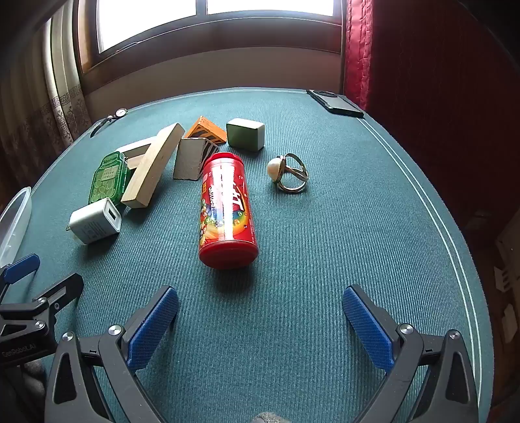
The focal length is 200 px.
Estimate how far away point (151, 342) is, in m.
0.07
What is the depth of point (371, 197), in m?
0.17
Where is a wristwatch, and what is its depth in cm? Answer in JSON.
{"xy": [112, 117], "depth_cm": 35.4}
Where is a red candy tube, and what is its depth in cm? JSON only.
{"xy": [226, 208], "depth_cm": 11.8}
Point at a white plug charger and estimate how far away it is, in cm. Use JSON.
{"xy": [95, 221], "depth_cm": 12.1}
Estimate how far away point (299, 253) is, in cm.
13.3
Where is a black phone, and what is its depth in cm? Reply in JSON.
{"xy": [336, 102], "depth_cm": 33.5}
